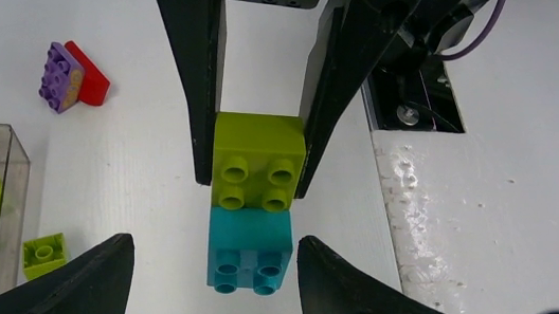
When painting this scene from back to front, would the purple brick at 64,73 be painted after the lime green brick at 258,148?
no

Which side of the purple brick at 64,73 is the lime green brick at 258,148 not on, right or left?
left

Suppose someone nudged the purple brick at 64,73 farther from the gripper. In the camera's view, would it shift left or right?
left

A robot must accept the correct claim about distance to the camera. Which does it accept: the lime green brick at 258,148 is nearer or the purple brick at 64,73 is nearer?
the lime green brick is nearer

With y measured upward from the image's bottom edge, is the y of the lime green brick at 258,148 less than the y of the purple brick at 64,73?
yes

